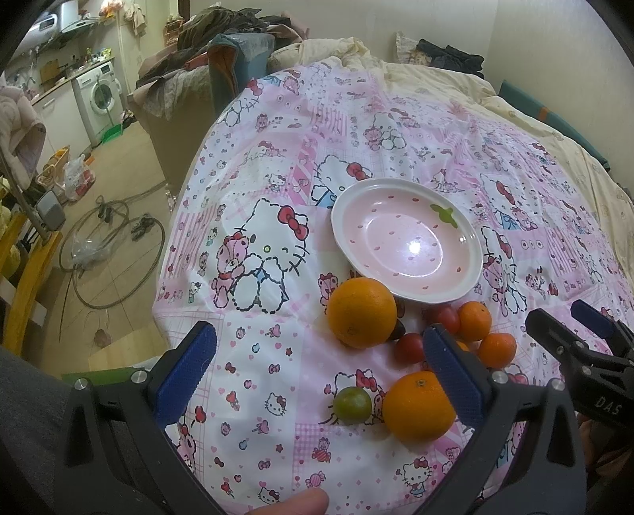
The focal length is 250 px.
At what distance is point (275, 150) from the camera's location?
13.69 inches

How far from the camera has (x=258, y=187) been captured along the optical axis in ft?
0.963

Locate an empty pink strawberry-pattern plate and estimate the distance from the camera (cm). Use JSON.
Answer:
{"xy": [406, 241], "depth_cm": 29.7}

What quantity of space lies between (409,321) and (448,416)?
0.366ft

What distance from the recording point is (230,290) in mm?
217

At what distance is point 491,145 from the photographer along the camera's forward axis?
48.7 cm

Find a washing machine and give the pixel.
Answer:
[98, 98]

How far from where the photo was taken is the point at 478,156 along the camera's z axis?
0.435 meters

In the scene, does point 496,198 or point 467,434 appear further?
point 496,198

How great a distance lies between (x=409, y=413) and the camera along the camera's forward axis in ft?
0.462

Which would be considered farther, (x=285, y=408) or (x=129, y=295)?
(x=129, y=295)

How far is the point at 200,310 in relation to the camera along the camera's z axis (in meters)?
0.208

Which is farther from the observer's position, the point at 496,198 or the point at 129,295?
the point at 129,295

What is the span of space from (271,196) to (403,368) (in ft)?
0.774

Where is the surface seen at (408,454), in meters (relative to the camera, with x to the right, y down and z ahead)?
(0.074, 0.162, 0.142)

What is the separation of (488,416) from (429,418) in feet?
0.385

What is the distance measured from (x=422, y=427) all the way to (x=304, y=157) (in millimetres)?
354

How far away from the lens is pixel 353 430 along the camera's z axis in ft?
0.528

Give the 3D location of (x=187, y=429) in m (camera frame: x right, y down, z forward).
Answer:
(-0.103, 0.137, 0.139)
